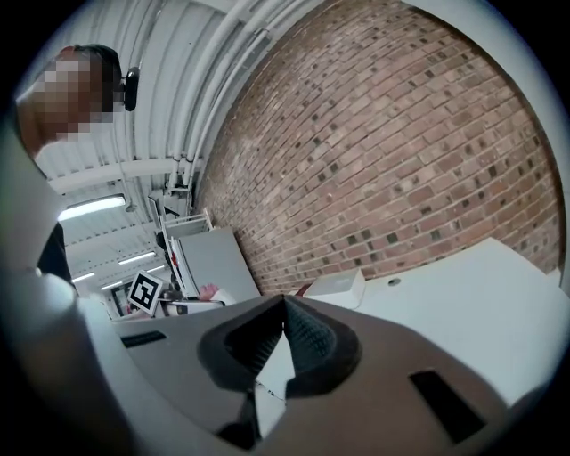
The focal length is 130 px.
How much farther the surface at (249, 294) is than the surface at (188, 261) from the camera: 9.0 inches.
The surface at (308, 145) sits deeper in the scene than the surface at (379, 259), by 4.2 inches.
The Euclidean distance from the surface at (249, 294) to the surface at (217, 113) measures 74.0 inches.
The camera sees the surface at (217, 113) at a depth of 42.9 inches.
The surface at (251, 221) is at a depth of 44.2 inches.
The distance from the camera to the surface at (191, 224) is 62.0 inches.
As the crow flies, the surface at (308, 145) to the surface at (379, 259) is 26.7 inches.
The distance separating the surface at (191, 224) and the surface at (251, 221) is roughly 42.5 inches.
